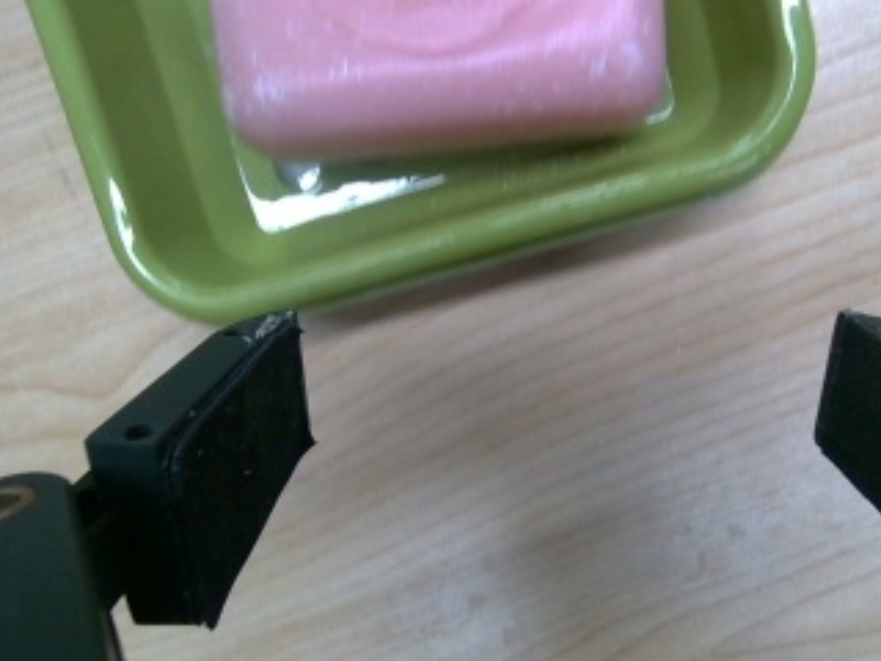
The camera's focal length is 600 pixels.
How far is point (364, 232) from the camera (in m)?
0.133
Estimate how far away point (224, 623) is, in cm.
15.3
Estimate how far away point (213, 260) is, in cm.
11.9
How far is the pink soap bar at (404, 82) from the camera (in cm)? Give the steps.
Physical size ≈ 7.3 cm
Opposite edges: (221, 82), (664, 82)
Size in the image = 664 - 221 = 443 px
Depth = focal length · physical size / size in the image = 600 · 7.3 / 443 = 9.9 cm
